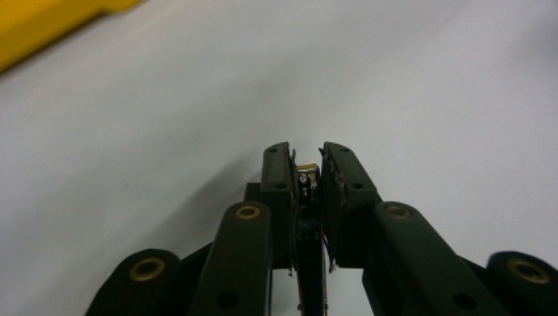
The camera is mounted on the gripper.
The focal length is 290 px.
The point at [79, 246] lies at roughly one hundred seventeen millimetres from the camera.
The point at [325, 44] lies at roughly one hundred sixty-six millimetres from the camera.
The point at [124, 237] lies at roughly one hundred twenty-one millimetres from the camera.
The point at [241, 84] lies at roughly one hundred fifty millimetres from the camera.
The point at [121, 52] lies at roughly one hundred forty-seven millimetres from the camera.
